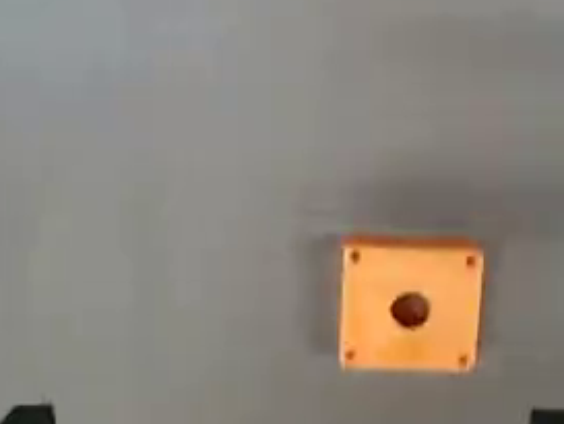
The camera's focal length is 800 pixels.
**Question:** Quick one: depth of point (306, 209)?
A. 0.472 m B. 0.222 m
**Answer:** A

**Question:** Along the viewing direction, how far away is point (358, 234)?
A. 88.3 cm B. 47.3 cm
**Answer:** B

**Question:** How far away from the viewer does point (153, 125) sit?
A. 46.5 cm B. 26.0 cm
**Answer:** A

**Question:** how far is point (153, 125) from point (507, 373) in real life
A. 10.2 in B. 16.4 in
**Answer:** A

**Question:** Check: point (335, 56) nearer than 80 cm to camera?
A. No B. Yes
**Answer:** B

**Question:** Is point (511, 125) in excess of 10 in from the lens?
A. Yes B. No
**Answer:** A

